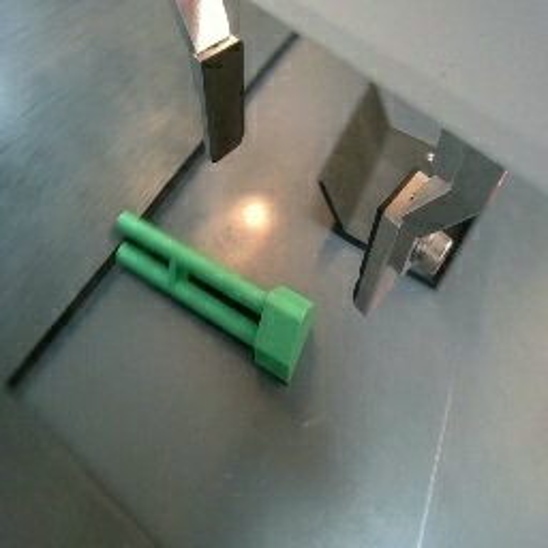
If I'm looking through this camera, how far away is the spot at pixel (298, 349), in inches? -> About 8.5in from the camera.
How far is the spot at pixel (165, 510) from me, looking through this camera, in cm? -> 18.9cm from the camera.
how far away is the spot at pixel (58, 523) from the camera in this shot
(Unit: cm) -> That's 15.9cm.
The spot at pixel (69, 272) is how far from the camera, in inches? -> The spot at pixel (69, 272) sits about 9.3in away.
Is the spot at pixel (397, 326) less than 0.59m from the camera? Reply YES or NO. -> YES
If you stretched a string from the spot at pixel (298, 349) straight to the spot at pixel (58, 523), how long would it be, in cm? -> That's roughly 14.4cm.
